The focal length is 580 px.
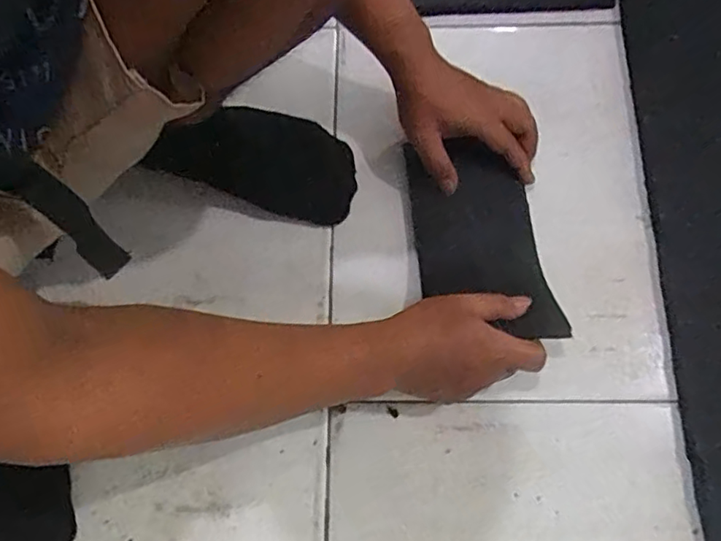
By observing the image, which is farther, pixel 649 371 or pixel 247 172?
pixel 247 172

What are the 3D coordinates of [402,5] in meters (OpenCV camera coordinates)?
(0.036, -0.225, 0.495)

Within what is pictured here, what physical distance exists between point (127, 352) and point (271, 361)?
0.273ft

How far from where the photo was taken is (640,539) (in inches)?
17.91

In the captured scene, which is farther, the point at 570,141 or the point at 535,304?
the point at 570,141

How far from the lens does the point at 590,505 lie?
464 mm

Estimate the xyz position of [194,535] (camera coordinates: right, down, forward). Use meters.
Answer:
(-0.135, 0.215, 0.474)

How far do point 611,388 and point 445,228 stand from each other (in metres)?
0.20

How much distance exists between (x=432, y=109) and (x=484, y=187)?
0.08 m

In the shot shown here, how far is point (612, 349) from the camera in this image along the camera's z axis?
1.657 feet

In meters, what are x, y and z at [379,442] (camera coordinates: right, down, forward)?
(0.016, 0.145, 0.490)

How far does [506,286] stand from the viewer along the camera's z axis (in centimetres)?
49.9

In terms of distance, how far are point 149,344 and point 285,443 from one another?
0.23 meters

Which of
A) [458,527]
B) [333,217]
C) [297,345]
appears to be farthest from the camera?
[333,217]

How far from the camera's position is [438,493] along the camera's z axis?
0.47 meters

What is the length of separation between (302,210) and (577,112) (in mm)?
307

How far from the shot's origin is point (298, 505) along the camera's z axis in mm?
478

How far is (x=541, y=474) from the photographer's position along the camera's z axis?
47.3 cm

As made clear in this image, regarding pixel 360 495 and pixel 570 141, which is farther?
pixel 570 141

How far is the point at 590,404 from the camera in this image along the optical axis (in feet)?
1.61

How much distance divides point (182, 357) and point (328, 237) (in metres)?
0.26

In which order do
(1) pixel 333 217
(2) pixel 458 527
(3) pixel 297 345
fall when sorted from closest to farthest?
(3) pixel 297 345, (2) pixel 458 527, (1) pixel 333 217

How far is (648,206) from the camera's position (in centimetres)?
54.2
